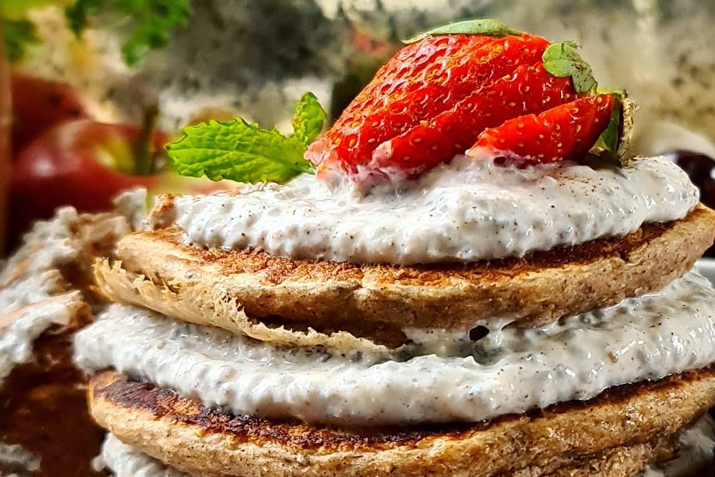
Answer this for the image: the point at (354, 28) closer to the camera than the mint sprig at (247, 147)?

Nope

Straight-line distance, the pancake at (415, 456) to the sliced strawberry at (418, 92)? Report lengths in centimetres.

Approx. 5.8 centimetres

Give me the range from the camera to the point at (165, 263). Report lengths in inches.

Approx. 10.4 inches

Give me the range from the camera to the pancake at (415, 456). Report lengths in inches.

Approx. 9.4 inches

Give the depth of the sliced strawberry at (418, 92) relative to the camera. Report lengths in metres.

Approx. 0.258 metres

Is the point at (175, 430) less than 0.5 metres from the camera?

Yep

